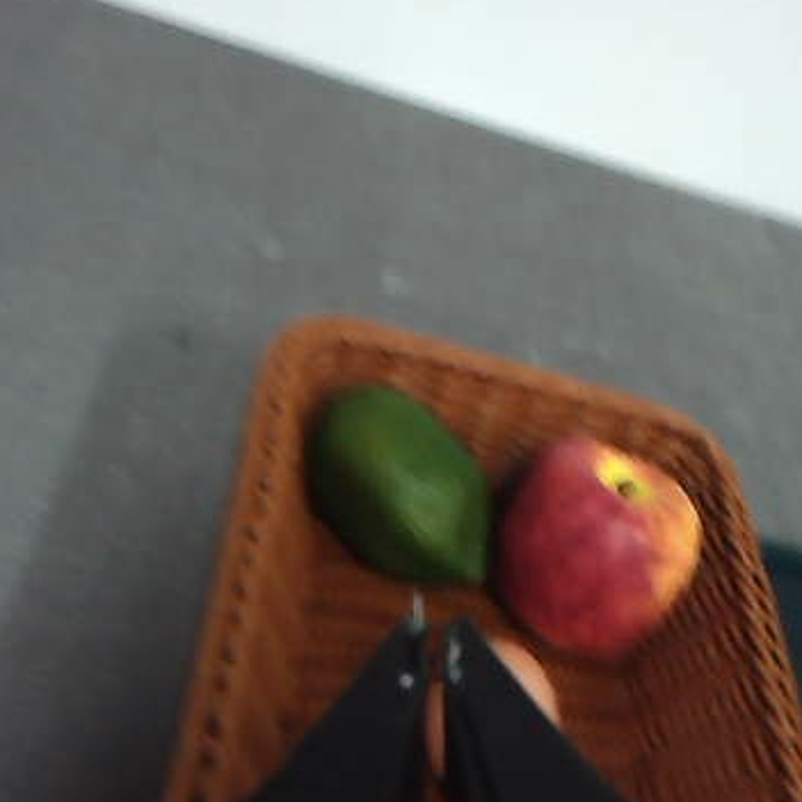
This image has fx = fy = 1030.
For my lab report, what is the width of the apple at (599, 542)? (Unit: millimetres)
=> Approximately 67 millimetres.
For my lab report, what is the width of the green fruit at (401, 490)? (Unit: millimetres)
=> Approximately 66 millimetres.
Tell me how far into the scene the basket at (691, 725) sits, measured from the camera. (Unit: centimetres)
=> About 36.7 centimetres.
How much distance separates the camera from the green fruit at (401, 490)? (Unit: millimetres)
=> Around 363 millimetres.
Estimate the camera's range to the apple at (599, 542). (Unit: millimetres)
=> It's about 354 millimetres away.
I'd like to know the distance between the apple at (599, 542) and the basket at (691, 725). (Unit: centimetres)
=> Around 7.5 centimetres.
